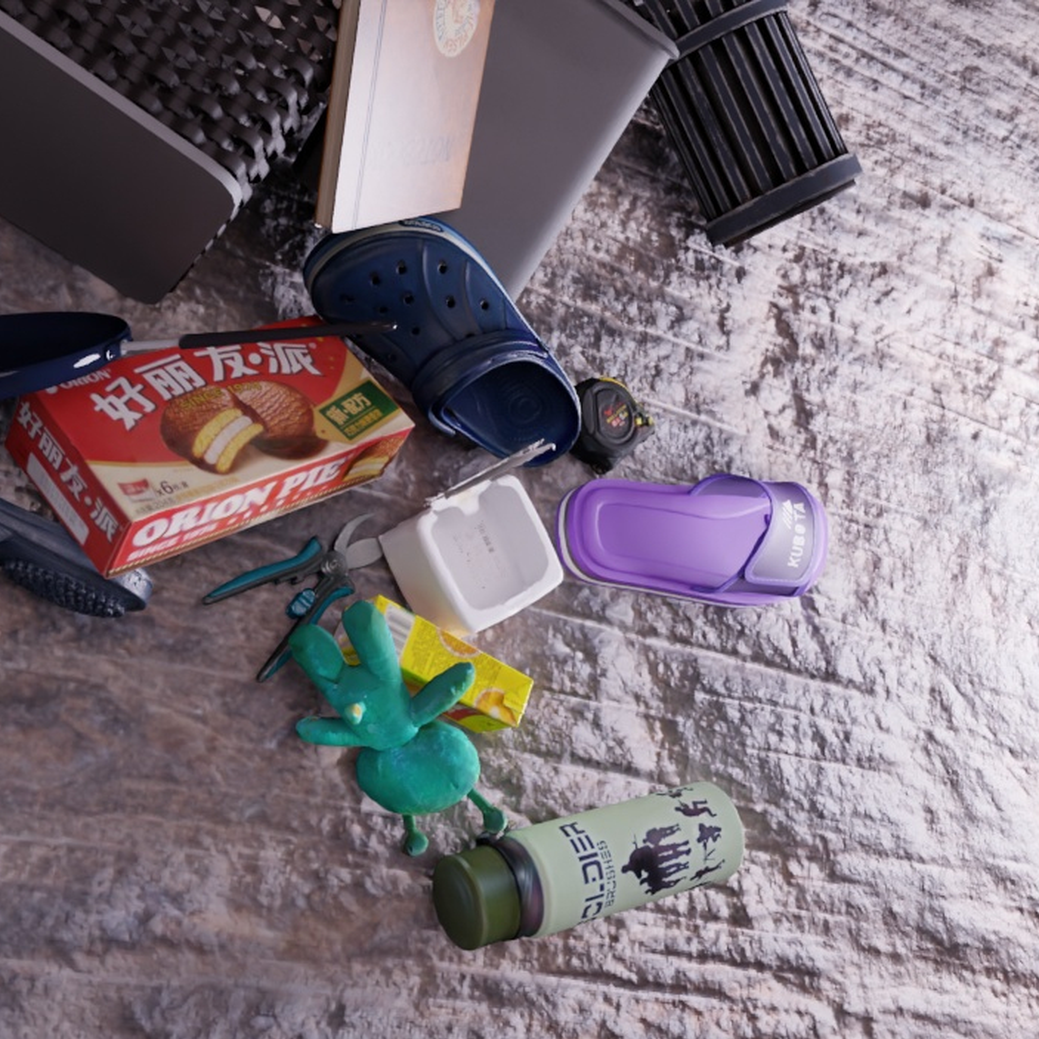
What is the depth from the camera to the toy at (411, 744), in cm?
90.2
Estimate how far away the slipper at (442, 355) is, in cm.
95.7
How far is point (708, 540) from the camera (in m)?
1.05
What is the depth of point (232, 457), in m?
0.83
